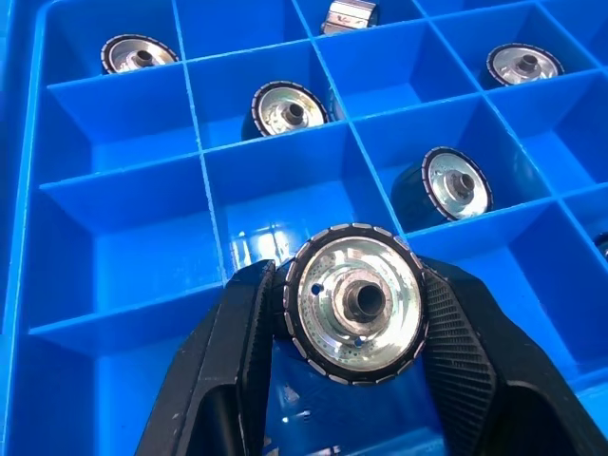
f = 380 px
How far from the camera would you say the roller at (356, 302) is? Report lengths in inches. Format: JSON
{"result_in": 3.2}

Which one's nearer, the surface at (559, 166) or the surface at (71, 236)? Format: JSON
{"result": "surface at (71, 236)"}

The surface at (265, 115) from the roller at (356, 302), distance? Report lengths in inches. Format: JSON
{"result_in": 3.4}

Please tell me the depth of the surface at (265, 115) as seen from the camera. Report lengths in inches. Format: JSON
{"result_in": 5.5}

